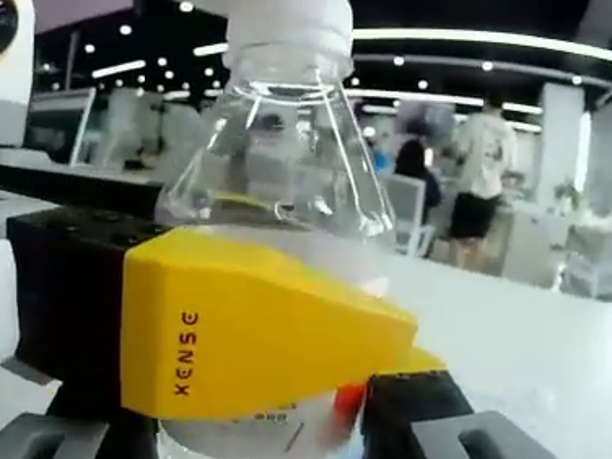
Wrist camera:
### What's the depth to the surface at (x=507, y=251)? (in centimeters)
About 268 centimeters

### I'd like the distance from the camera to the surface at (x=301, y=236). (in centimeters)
About 7 centimeters

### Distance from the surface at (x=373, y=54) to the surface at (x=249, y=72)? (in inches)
About 219 inches

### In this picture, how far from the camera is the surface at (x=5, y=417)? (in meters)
About 0.23 meters

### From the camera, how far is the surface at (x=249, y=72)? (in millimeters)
About 70 millimeters

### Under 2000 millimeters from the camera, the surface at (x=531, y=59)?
No

